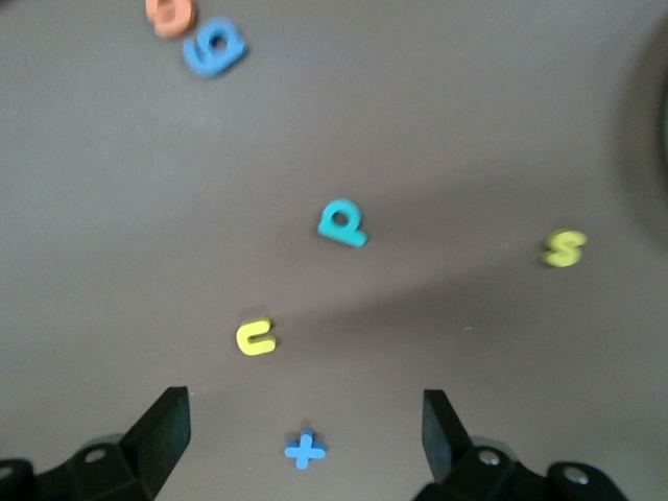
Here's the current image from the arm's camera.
- What is the depth value of the spot at (531,475)? A rough figure will do.
- 0.10 meters
- Let me know the depth of the spot at (468,318). A rough figure will do.
- 0.29 meters
- Calculate the distance from the spot at (531,475) to the spot at (468,318). A rough figure will do.
- 0.19 meters
- Under 0.55 meters from the camera, the spot at (574,99)? True or false?
- true
- Using depth, how far is the spot at (589,313) from the spot at (574,99)? A rough figure will do.
- 0.15 meters
- Can you tell how far the spot at (342,26) is from the camera? A rough figure will do.
- 0.24 meters
